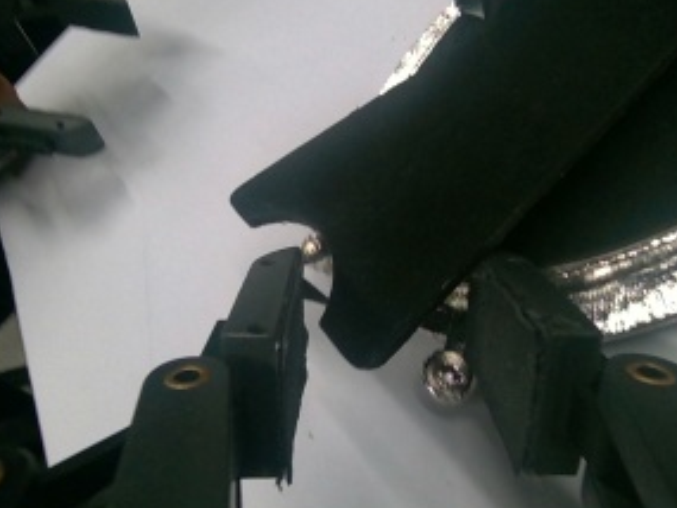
1. distance from camera to the point at (466, 483)?
10.8 cm
2. Distance of the point at (526, 426) from the lens?
7.1 cm
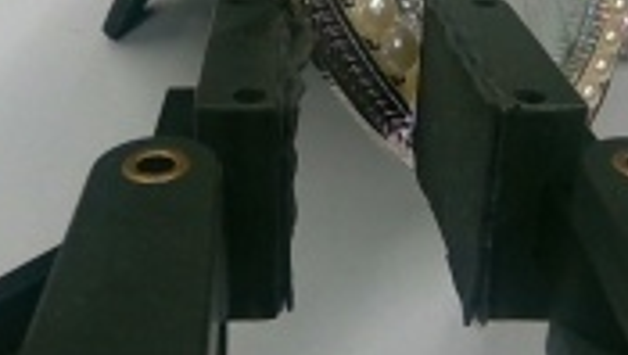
3. distance from camera to the point at (213, 173)?
7.6 cm
4. Distance of the point at (1, 152) from the lens?
18.7 cm
